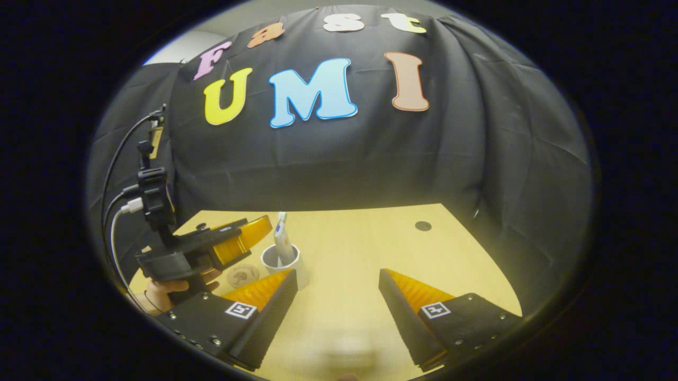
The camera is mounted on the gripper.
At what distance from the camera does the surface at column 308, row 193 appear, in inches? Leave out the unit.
26.3
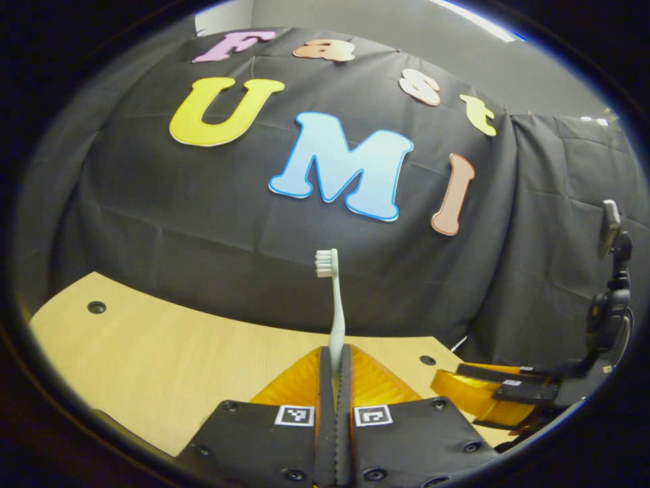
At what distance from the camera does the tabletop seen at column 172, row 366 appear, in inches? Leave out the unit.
10.7
